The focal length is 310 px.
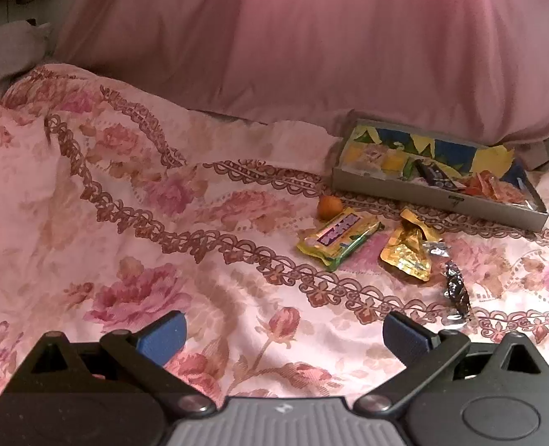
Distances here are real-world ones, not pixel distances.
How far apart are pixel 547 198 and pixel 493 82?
269mm

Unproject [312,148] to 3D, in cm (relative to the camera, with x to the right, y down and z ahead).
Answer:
(6.5, -12.9, 51.9)

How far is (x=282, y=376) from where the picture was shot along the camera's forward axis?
0.209 meters

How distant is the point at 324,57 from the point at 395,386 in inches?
30.06

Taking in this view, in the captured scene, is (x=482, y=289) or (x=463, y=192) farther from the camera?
(x=463, y=192)

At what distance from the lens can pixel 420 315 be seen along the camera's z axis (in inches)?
10.96

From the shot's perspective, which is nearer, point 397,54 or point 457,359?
point 457,359

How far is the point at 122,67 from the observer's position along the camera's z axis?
2.608ft

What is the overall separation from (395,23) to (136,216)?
2.246ft

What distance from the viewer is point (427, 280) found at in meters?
0.315

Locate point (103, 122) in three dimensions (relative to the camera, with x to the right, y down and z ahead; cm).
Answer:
(-29.5, -17.6, 45.5)

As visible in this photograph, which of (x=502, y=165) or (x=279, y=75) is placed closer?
(x=502, y=165)

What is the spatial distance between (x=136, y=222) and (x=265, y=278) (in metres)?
0.216

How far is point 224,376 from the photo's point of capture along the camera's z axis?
0.222 m

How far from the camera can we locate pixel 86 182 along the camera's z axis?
41.0 cm

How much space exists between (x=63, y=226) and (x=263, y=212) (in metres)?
0.294

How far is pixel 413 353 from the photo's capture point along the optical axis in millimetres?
100

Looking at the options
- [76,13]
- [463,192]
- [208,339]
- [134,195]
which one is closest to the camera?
[208,339]

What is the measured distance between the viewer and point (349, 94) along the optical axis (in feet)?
2.276

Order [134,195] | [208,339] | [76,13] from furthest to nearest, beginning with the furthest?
[76,13], [134,195], [208,339]

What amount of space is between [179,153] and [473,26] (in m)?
0.648

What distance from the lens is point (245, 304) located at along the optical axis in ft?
0.911

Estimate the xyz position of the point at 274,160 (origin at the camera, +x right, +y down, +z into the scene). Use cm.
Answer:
(0.0, -10.6, 52.2)
